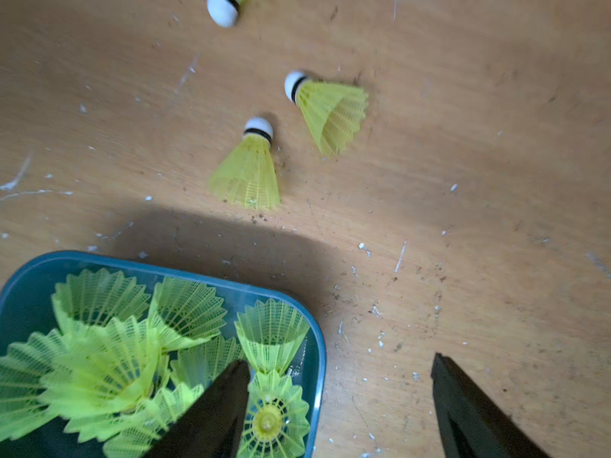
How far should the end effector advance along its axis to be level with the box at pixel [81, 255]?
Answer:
About 0.100 meters.
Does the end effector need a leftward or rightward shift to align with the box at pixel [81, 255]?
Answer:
Left, judging by the image.
